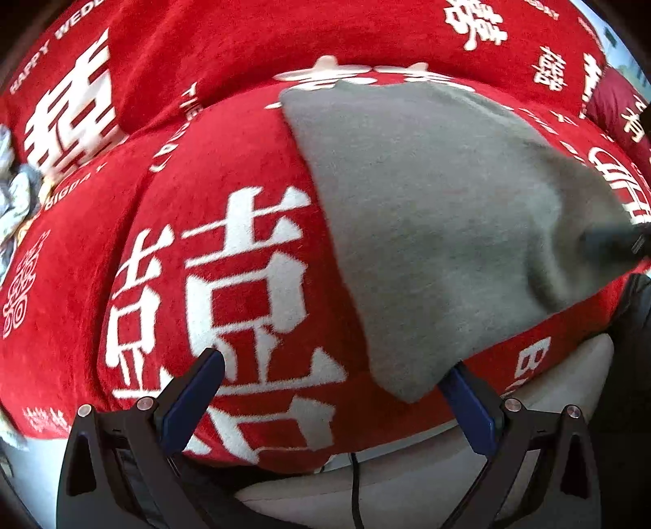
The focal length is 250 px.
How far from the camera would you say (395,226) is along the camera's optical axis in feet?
0.338

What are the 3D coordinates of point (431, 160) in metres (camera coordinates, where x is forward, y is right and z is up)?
(0.119, 0.057, 0.065)

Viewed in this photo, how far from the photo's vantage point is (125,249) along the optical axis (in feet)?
0.602

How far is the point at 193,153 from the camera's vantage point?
233 mm

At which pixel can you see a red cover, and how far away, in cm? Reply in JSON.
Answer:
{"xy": [244, 154], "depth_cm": 20.0}

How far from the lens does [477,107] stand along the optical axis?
0.165 metres

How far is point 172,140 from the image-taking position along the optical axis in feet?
0.933

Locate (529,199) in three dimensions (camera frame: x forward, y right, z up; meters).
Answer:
(0.100, 0.111, 0.043)

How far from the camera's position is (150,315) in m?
0.145

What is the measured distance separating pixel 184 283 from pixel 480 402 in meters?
0.173

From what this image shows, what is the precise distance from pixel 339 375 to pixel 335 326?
2.8cm

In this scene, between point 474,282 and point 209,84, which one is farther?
point 209,84

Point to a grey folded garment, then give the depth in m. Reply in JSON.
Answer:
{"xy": [448, 228], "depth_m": 0.098}

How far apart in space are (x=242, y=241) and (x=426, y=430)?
0.629 feet

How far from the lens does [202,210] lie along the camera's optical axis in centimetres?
17.2

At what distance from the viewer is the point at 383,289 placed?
100mm

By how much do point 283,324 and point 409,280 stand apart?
0.248 feet

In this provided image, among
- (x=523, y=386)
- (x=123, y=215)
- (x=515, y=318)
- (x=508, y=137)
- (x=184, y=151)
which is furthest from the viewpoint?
(x=184, y=151)

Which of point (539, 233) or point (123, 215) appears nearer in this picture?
point (539, 233)
